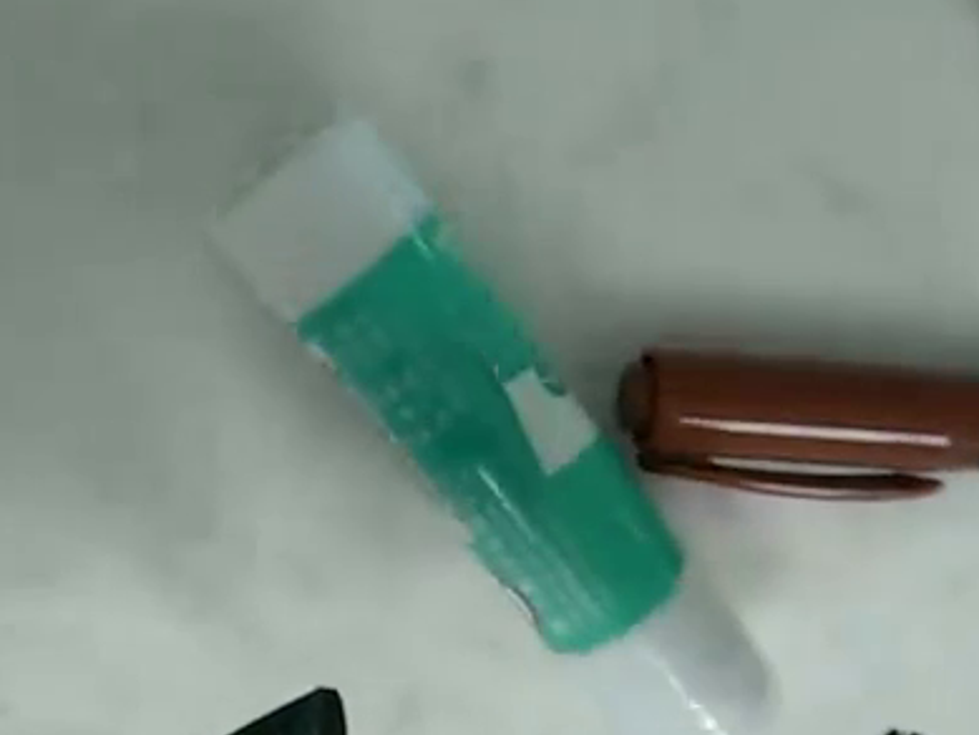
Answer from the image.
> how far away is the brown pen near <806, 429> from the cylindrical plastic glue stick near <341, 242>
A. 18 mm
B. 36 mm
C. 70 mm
C
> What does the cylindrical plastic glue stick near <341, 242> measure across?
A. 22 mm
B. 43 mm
A
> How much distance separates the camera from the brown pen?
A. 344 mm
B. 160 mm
B
